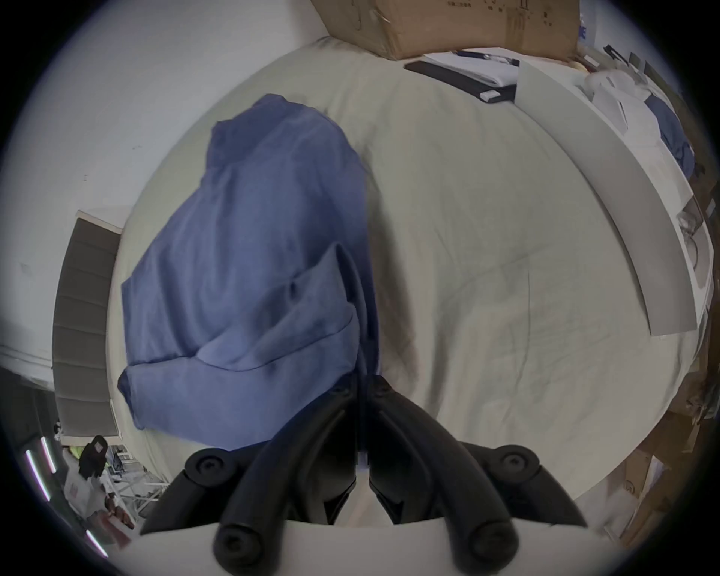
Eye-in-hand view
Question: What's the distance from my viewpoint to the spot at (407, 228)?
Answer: 0.144 meters.

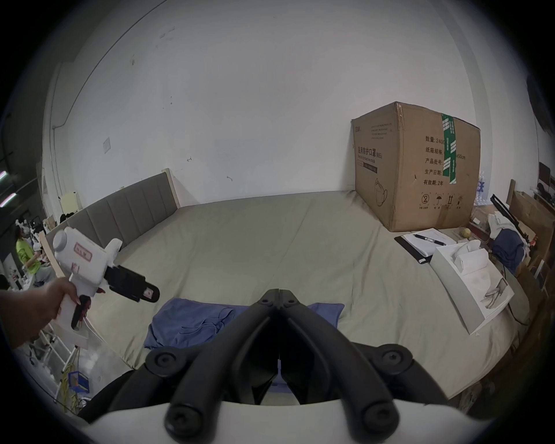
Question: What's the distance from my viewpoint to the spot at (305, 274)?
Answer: 0.445 meters.

